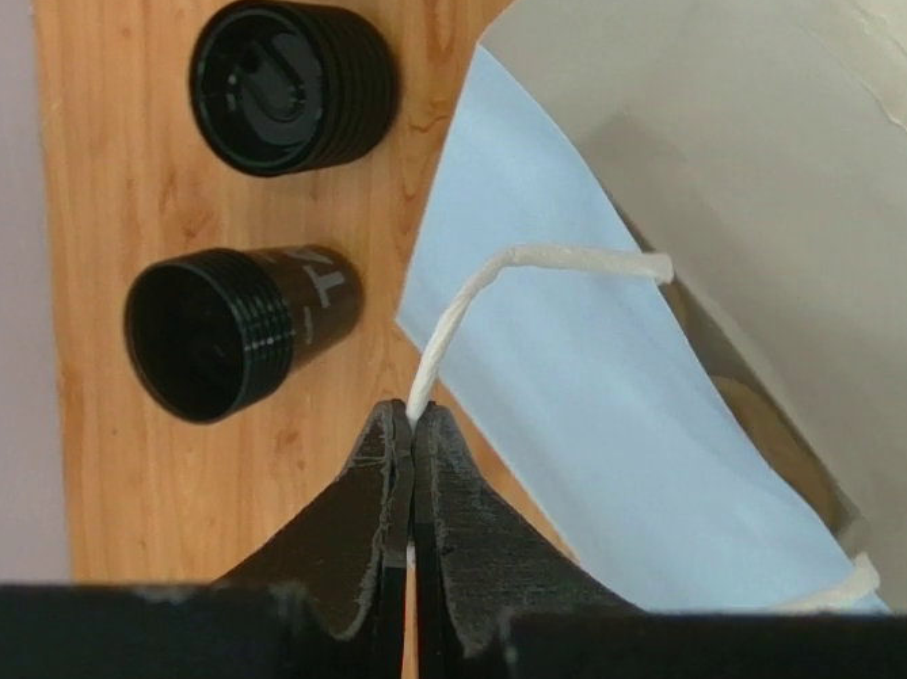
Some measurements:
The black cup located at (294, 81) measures 11.3 cm across.
